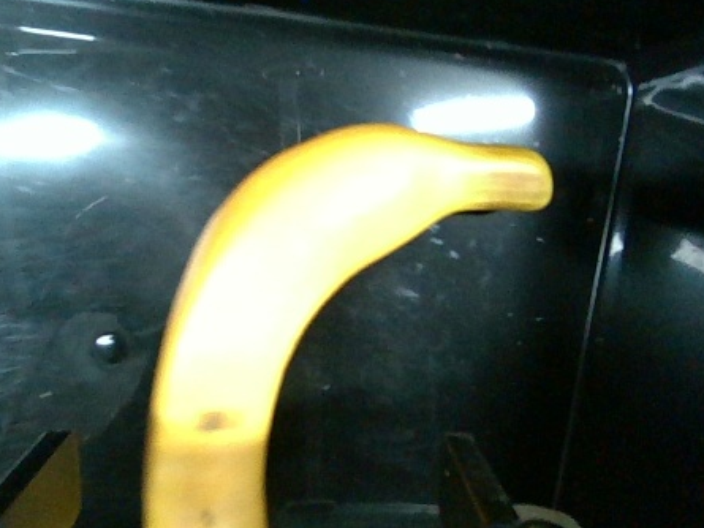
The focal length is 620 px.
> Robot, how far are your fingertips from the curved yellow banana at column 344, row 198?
7.6 cm
